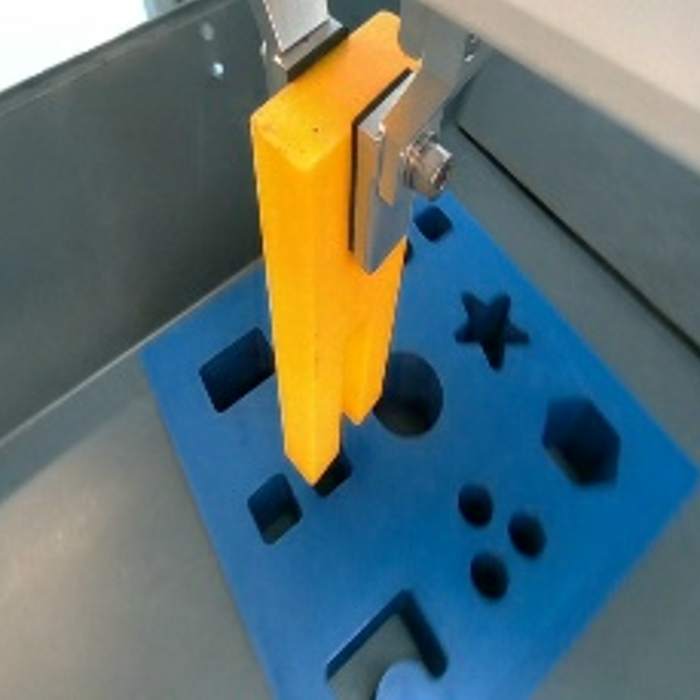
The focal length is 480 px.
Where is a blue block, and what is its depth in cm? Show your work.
Location: (505, 484)
Opposite edges: (218, 550), (624, 388)
Size in the image = √((624 - 218)² + (550 - 388)²) = 437 px
Physical size ≈ 23.5 cm
Depth = focal length · physical size / size in the image = 480 · 23.5 / 437 = 25.8 cm
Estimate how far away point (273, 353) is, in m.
0.301
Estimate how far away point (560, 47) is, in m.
0.066
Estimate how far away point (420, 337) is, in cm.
29.1
